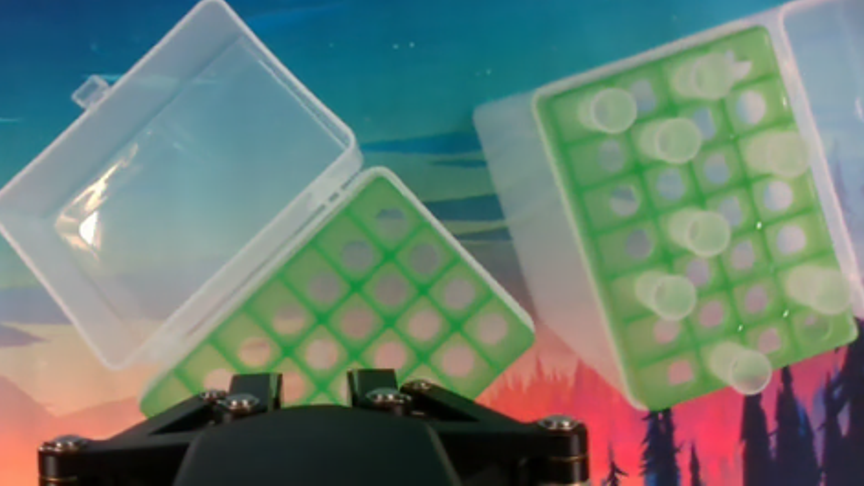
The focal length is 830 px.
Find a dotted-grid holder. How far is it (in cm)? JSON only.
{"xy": [630, 189], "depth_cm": 29.8}
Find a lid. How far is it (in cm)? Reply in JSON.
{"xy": [206, 156], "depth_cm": 42.7}
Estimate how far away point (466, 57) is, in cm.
43.0
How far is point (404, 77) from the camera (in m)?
0.430
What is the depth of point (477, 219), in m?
0.434
